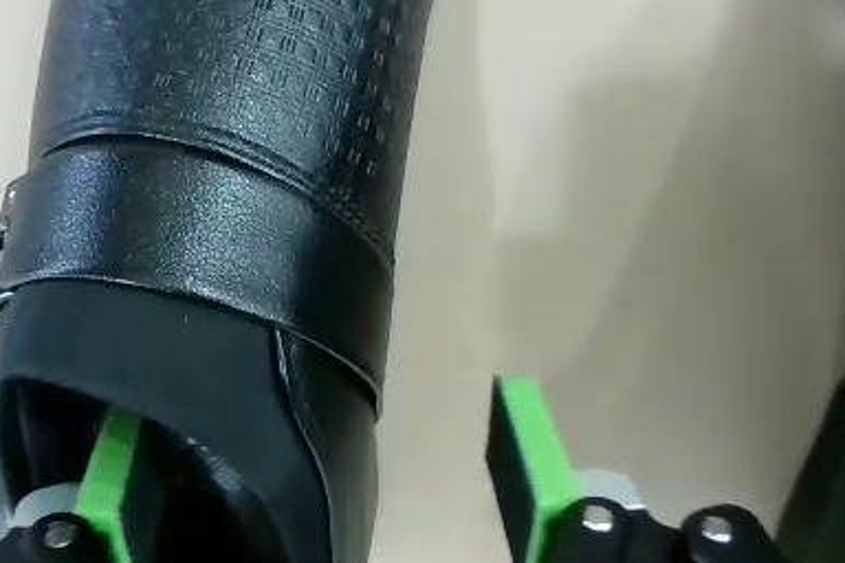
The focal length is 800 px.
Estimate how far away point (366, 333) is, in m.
0.124
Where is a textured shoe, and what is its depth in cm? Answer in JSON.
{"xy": [199, 223], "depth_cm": 10.9}
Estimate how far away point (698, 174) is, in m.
0.171
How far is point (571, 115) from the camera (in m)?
0.176
